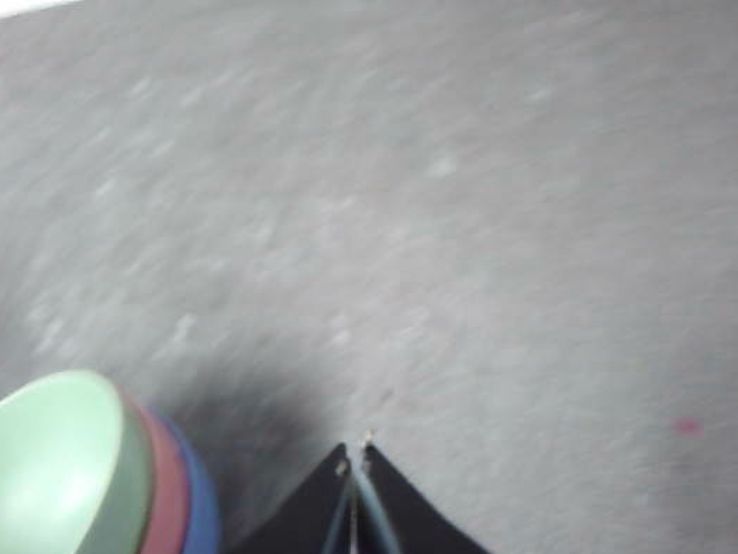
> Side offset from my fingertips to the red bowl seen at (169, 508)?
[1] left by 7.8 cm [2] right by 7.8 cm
1
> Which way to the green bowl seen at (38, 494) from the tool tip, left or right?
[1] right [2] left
2
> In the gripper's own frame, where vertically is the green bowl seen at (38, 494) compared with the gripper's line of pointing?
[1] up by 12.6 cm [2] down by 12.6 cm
2
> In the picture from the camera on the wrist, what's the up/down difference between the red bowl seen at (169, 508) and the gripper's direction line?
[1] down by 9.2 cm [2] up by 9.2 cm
1
